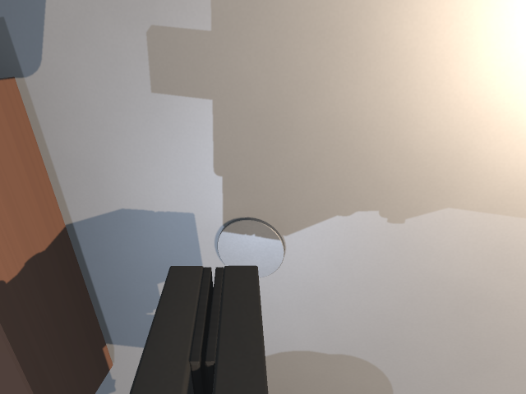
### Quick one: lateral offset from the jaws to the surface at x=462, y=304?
Should be 7.7 centimeters right.

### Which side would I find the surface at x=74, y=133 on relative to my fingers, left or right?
Should be left.

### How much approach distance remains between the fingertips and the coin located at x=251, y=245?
I'd say 3.0 centimeters.

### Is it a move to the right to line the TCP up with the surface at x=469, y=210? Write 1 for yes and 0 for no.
1

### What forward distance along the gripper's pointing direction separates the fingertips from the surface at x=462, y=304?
1.7 centimeters ahead.

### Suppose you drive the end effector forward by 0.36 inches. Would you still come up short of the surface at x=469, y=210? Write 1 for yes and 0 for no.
1

